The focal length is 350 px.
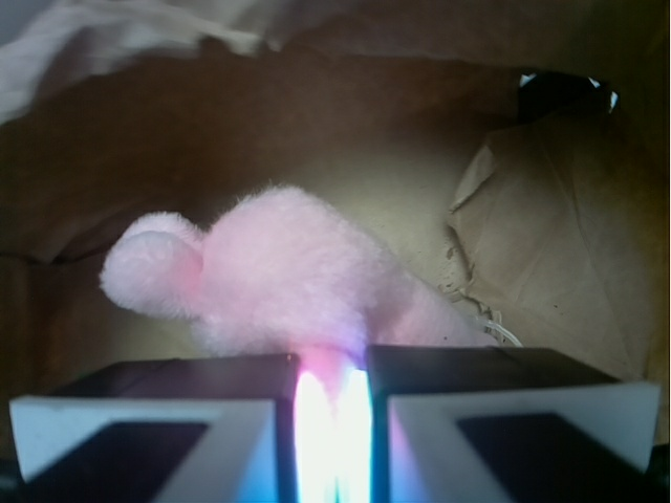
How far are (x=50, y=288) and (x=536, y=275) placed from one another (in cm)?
22.1

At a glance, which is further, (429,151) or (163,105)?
(429,151)

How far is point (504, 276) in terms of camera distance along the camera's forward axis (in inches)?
5.72

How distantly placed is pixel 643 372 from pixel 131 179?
0.746 feet

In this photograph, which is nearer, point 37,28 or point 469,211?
point 37,28

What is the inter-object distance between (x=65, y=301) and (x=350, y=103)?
0.166m

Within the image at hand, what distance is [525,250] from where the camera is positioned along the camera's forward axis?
14.5 cm

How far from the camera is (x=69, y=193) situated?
0.129 meters

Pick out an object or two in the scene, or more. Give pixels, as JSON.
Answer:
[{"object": "ear", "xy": [152, 262]}, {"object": "bunny", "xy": [284, 284]}]

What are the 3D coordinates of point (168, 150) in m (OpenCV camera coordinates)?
(-0.060, -0.042, 0.137)

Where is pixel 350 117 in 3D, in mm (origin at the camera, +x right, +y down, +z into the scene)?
(14, -61, 151)

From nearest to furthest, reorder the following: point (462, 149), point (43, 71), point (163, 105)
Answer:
point (43, 71) → point (163, 105) → point (462, 149)

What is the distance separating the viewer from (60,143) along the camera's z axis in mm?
106

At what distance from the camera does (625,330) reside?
0.132 metres

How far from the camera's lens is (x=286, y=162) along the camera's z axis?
16.3 centimetres

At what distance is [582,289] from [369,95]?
0.396 feet

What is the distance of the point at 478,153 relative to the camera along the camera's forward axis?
156 mm

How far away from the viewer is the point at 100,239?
6.44 inches
